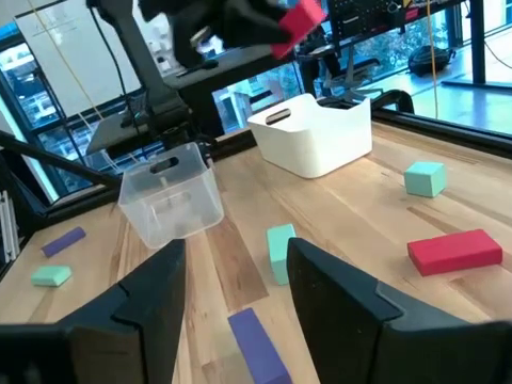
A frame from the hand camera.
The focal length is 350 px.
Turning the picture a quarter turn clockwise, is the red block at pixel x=459, y=251 then below or above the purple-blue block at pixel x=261, y=357?
Below.
For someone standing behind the camera and facing the same way, is the purple-blue block at pixel x=261, y=357 to their right or left of the red block at pixel x=459, y=251?
Left.
